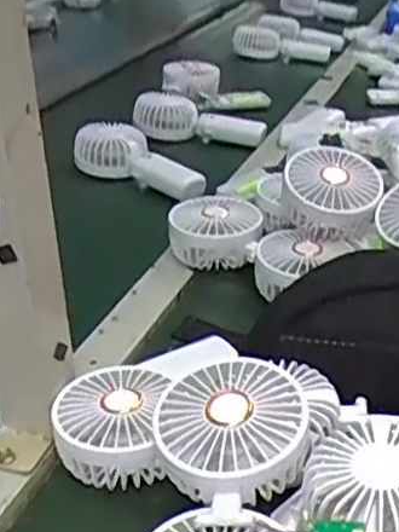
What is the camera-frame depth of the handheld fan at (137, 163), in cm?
90.5
